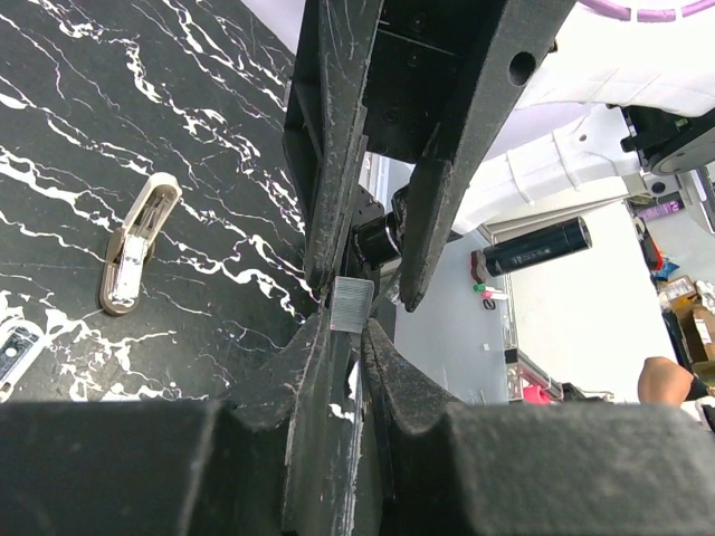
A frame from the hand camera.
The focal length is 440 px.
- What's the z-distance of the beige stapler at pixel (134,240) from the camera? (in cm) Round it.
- About 34 centimetres from the camera.
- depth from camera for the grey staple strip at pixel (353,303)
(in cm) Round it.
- Roughly 14 centimetres.
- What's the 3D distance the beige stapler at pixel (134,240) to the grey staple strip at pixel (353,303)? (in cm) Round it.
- My estimate is 26 centimetres.
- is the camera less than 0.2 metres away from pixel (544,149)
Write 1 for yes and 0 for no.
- 0
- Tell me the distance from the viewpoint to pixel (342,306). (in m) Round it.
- The camera is 0.14 metres from pixel (342,306).
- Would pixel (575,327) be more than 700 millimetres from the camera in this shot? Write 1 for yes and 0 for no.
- 1
